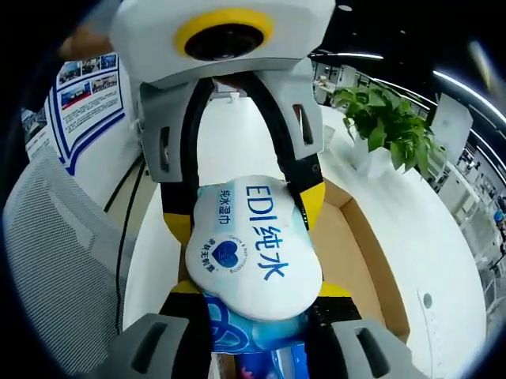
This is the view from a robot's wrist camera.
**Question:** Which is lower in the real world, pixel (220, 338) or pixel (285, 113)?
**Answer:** pixel (220, 338)

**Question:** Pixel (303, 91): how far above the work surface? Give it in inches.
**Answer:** around 9.7 inches

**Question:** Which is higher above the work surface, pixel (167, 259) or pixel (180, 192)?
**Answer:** pixel (180, 192)

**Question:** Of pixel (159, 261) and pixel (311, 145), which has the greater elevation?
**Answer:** pixel (311, 145)

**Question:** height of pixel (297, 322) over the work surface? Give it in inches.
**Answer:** around 6.5 inches

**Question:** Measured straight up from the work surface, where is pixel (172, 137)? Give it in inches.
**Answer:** around 8.7 inches

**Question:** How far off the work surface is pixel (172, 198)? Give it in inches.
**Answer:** around 7.2 inches

